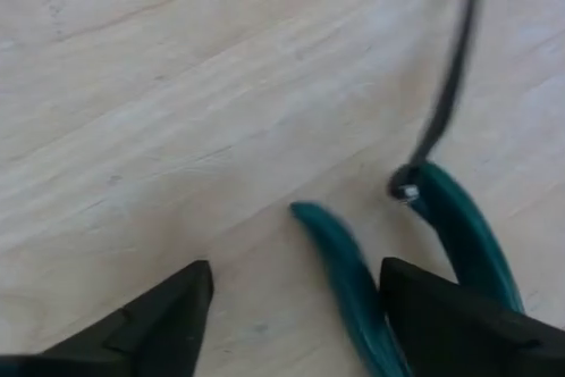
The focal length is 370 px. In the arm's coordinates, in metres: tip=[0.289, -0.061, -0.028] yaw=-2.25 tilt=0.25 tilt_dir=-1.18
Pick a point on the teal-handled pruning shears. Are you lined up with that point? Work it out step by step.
Teal-handled pruning shears: pixel (367, 296)
Where the gripper would land: (289, 272)
Error right in the picture ≈ 0.015 m
Error up in the picture ≈ -0.001 m
Picture right, in the arm's axes = (cos(yaw), sin(yaw)) = (cos(-2.25), sin(-2.25)) = (-0.628, -0.778)
Picture up, in the arm's axes = (-sin(yaw), cos(yaw)) = (0.778, -0.628)
Move = error right × picture right + error up × picture up = 0.015 × (-0.628, -0.778) + (-0.001) × (0.778, -0.628) = (-0.010, -0.011) m
Target = tip + move = (0.289, -0.061) + (-0.010, -0.011) = (0.279, -0.072) m
Distance to move = √((-0.010)² + (-0.011)²) = 0.015 m
Lined up (within 0.02 m)? 0.015 < 0.02, so yes
